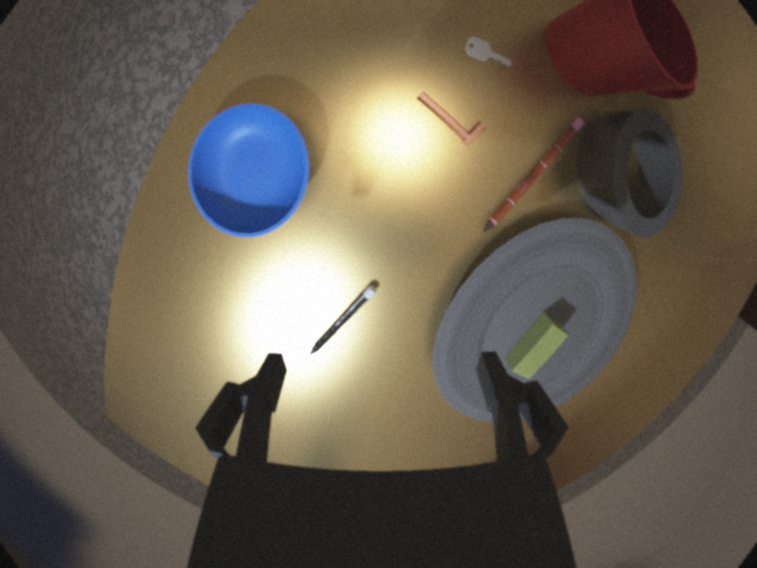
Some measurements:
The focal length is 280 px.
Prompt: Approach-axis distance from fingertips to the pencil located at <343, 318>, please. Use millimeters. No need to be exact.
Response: 86 millimetres

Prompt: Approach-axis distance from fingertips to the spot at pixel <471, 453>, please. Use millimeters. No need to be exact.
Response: 67 millimetres

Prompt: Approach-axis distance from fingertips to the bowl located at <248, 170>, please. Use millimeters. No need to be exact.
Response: 102 millimetres

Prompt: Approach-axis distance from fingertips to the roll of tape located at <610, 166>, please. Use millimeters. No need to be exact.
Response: 69 millimetres

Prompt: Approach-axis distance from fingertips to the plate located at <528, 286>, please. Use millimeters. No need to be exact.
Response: 95 millimetres

